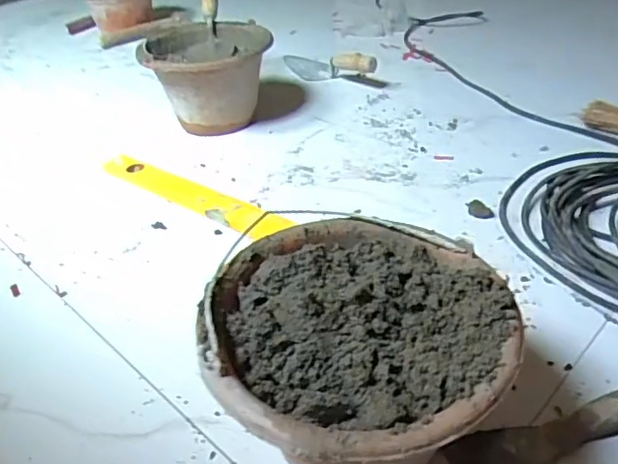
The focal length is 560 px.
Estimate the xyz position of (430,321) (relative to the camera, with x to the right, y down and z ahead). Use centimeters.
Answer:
(9.7, 7.2, 45.1)

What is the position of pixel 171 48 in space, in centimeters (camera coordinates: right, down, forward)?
(-29.5, -39.4, 120.6)

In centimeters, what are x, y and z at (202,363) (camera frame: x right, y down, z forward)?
(-7.9, 9.8, 41.7)

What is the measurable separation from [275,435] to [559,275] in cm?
48.2

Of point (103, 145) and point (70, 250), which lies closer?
point (70, 250)

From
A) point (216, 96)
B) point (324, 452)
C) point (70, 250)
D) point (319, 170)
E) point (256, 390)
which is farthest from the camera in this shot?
point (216, 96)

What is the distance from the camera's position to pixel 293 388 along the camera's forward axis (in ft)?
1.401

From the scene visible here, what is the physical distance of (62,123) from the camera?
1302 mm

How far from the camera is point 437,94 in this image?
4.053 feet

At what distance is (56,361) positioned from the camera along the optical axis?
0.674 meters

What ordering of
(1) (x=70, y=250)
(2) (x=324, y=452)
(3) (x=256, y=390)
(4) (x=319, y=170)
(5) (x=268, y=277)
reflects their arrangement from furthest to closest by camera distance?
(4) (x=319, y=170) → (1) (x=70, y=250) → (5) (x=268, y=277) → (3) (x=256, y=390) → (2) (x=324, y=452)

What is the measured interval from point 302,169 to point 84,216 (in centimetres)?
37.4

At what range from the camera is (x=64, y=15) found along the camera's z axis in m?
2.015

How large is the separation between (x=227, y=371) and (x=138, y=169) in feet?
2.296

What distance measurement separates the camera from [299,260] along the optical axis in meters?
0.499

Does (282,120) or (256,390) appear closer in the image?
(256,390)

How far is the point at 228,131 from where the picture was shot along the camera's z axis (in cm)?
113.7

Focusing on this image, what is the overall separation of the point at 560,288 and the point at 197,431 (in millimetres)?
460

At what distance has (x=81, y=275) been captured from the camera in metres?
0.802

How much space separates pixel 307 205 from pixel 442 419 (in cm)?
58.4

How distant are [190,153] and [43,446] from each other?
2.063 feet

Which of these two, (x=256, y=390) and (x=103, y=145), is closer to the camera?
(x=256, y=390)

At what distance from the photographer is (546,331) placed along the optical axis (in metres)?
0.644
